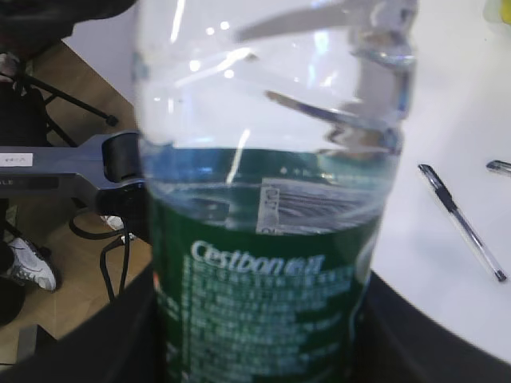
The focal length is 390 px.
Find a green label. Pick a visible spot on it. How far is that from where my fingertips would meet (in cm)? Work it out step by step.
Where the fingertips would meet: pixel (253, 259), depth ≈ 12.1 cm
Green label: pixel (258, 307), depth ≈ 6.6 cm
Ahead = object depth − fingertip depth = 6.6 − 12.1 = -5.5 cm
Right of the fingertips ≈ 0.1 cm
Down from the fingertips ≈ -0.3 cm
Straight-line distance = √(ahead² + right² + down²) = √((-5.5)² + 0.1² + (-0.3)²) = 5.5 cm
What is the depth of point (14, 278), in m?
1.917
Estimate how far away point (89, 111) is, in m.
2.221
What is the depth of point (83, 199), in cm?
44.2
